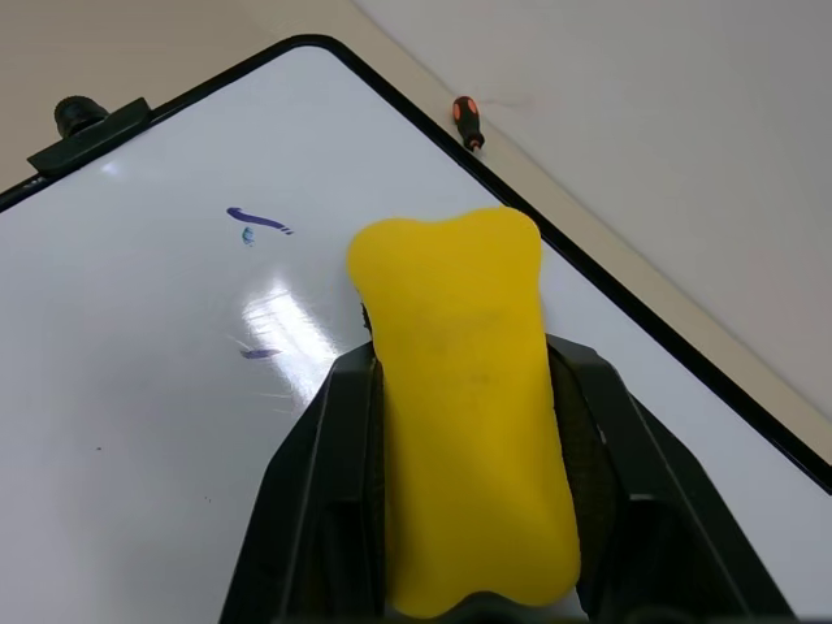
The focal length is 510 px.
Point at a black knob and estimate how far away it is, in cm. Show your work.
Position in the image: (76, 111)
Opposite edges: (56, 122), (96, 103)
Apparent size = √((96 - 56)² + (122 - 103)²) = 44 px
Actual size ≈ 1.1 cm
Distance from the camera = focal length · actual size / apparent size = 510 · 1.1 / 44 = 12.8 cm
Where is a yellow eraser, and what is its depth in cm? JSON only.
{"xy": [481, 516], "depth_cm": 7.6}
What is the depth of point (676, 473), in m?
0.064
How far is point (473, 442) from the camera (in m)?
0.078
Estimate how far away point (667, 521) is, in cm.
6.1
